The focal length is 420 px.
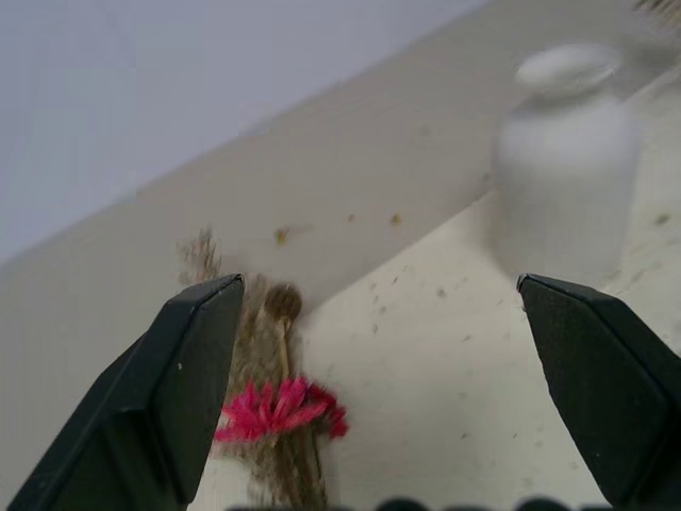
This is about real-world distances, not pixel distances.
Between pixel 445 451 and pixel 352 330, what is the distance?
0.108 meters

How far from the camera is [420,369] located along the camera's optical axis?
0.271m

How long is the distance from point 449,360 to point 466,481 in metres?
0.074

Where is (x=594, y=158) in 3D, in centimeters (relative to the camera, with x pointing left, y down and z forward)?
(-12.8, -5.0, 20.9)

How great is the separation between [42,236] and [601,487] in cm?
65.2

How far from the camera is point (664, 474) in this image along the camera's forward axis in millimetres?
62

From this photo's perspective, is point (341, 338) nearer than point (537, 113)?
No

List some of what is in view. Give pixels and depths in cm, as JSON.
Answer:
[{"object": "magenta-red flowers", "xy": [280, 409], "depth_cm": 23.1}]

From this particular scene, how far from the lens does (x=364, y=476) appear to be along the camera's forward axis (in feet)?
0.763

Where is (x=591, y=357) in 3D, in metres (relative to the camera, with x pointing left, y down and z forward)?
(-0.046, 0.018, 0.076)

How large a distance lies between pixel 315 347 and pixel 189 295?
23.3cm

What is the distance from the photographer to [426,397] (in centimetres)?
25.6

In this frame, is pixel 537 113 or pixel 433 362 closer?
pixel 537 113

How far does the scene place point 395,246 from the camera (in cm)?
36.3

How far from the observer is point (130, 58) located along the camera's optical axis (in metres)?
0.504

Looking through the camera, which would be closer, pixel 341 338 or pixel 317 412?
pixel 317 412

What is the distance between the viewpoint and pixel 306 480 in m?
0.235

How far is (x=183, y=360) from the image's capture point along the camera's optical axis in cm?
6.7
